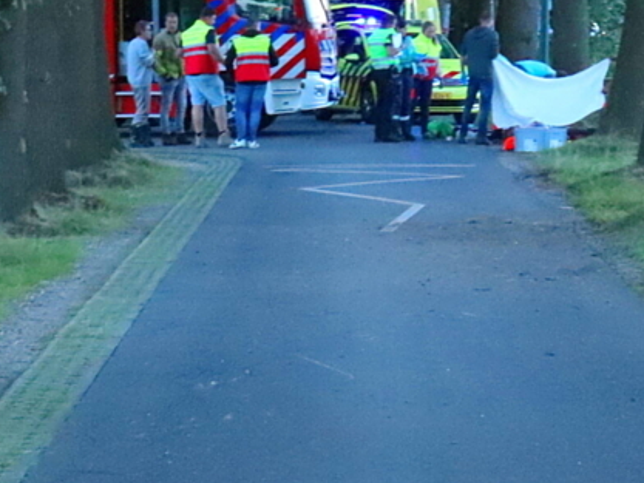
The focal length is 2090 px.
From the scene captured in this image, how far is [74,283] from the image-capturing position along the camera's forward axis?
1667 centimetres

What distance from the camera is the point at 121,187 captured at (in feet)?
81.9

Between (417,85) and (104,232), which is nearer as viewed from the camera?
(104,232)

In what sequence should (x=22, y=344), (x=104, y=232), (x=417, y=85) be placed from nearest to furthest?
(x=22, y=344) → (x=104, y=232) → (x=417, y=85)

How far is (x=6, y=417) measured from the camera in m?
10.9

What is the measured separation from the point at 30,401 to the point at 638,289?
245 inches

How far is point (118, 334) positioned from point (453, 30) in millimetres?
44440

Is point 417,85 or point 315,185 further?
point 417,85

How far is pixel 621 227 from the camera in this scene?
20.1 metres

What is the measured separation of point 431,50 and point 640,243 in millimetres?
17912

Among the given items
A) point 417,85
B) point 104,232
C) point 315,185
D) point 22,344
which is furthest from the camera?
point 417,85

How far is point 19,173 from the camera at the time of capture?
20061 millimetres

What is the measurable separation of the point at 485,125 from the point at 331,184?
8290 mm

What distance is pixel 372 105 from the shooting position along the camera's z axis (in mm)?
39142

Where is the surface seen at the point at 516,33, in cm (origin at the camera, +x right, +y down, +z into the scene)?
(361, -387, 3907)

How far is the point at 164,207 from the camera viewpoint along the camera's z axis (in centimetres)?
2314

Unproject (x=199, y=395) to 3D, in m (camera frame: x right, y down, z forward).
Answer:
(-0.67, 0.85, 11.43)

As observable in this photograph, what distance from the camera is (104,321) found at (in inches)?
568

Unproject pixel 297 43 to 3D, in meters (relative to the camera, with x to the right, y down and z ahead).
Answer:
(-0.44, -3.51, 37.19)

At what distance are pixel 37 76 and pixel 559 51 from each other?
15.4 metres

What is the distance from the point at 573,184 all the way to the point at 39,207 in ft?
24.0

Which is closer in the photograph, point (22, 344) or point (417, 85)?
point (22, 344)

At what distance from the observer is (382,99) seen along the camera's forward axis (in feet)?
113
